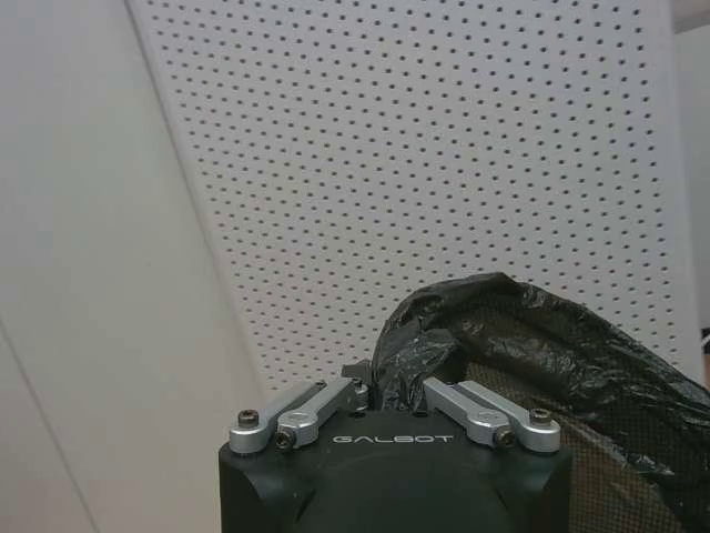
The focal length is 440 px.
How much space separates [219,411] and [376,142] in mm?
460

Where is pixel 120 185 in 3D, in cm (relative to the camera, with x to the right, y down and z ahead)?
(-32.0, -11.9, 59.6)

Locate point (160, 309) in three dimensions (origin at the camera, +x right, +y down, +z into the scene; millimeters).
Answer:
(-282, 53, 635)

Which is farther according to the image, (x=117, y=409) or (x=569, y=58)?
(x=117, y=409)

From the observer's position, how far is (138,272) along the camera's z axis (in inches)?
24.47

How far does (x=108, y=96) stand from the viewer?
1.876 feet

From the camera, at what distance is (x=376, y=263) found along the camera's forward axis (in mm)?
575

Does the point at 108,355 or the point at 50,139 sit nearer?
the point at 50,139

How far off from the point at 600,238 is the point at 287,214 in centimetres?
39.3

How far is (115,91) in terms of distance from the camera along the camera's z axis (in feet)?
1.877

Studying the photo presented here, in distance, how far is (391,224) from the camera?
1.838 feet

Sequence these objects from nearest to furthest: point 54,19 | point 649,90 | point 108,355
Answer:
point 649,90, point 54,19, point 108,355

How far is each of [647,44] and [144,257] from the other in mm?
672

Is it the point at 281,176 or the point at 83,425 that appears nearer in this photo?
the point at 281,176

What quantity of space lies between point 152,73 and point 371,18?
0.294 meters

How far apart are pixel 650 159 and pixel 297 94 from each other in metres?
0.424

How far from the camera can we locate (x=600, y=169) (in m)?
0.510

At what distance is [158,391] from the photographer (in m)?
0.659

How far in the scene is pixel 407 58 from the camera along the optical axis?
1.674 ft

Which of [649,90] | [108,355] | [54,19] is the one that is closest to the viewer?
[649,90]

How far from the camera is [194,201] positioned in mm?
613

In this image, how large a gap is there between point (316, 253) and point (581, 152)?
13.66 inches

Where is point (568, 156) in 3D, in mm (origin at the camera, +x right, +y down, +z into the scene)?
(252, -137, 511)
